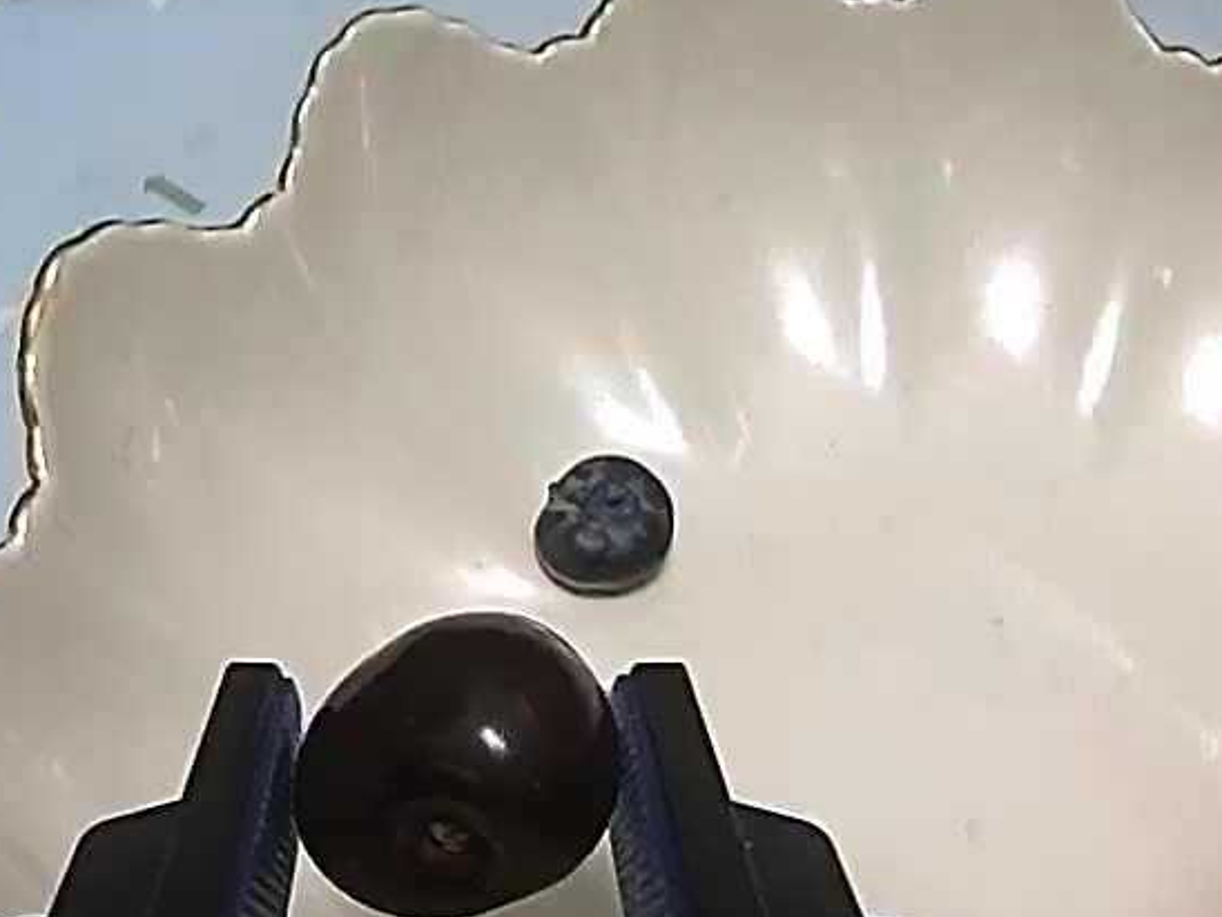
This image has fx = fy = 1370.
Prompt: To get the blueberry sharp after focusing on the dark cherry at x=460, y=770, would the focus have to move closer in?
(1) yes
(2) no
Response: 2

Prompt: Does `assert z(the dark cherry at x=460, y=770) >= z(the blueberry)` pass, with z the distance along the camera's optical axis?
(1) no
(2) yes
Response: 1

Prompt: Pushed sideways the short way to the frame's border, which border does the cream scalloped bowl at x=917, y=179 hit, right or left?
(1) right
(2) left
Response: 1

